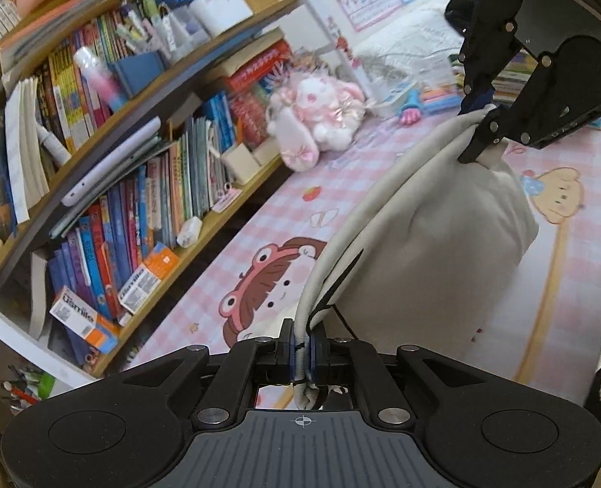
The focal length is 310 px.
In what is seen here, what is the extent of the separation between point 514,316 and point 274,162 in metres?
0.542

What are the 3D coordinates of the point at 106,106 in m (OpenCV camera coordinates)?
(-0.373, -0.264, 0.464)

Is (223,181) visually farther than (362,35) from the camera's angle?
No

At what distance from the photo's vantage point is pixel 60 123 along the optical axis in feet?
1.370

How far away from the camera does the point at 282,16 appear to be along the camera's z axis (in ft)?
2.096

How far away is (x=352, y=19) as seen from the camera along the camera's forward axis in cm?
101.4

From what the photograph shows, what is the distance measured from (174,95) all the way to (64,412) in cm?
71.2

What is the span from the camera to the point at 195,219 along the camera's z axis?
60.6 centimetres

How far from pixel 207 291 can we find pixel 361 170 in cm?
33.9

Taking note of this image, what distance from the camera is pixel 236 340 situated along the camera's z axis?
0.402 metres

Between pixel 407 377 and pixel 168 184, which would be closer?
pixel 407 377

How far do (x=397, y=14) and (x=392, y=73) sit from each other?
38.29 inches

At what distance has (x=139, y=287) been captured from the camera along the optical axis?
0.533m

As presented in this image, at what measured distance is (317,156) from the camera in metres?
0.594

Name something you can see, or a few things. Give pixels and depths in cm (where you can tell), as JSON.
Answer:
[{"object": "curved wooden bookshelf", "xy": [204, 237], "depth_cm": 58.7}, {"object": "pink plush rabbit", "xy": [316, 118], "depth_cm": 56.6}, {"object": "cream T-shirt", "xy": [441, 230]}, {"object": "pink checked table mat", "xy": [287, 214], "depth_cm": 54.7}]

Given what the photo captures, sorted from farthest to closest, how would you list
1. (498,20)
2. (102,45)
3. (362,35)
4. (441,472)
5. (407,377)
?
(362,35) → (102,45) → (498,20) → (407,377) → (441,472)

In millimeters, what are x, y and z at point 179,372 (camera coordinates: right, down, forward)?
(-34, 35, 75)

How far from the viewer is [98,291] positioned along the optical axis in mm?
528
